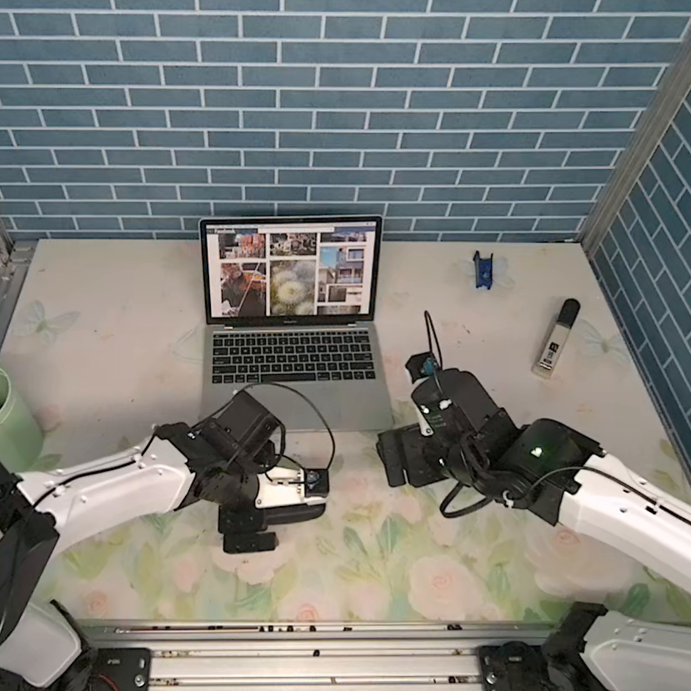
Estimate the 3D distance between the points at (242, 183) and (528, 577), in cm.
79.0
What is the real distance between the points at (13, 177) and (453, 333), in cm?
86.2
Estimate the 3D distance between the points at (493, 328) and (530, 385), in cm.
12.1
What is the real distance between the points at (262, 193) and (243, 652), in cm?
75.6
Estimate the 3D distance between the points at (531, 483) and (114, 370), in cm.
70.2
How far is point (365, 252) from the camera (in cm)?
103.3
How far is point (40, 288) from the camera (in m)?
1.165
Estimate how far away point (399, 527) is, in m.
0.876
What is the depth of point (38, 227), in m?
1.238
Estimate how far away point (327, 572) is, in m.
0.847
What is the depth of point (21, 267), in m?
1.226
